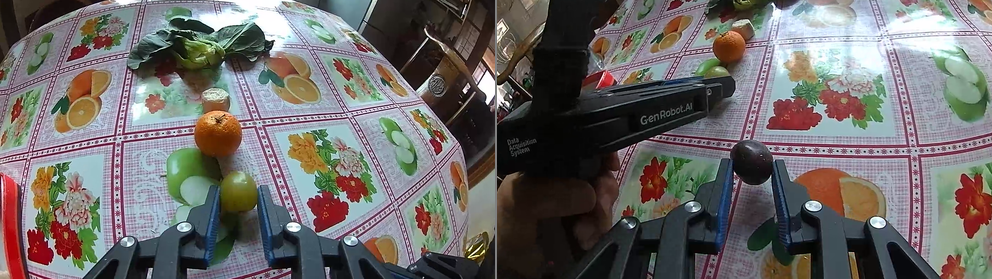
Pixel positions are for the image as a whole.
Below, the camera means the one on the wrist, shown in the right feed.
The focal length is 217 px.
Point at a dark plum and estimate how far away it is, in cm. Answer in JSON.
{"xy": [752, 162], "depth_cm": 11.5}
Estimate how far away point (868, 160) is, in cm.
12.4
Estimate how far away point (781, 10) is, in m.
0.26
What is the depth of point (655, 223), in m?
0.07
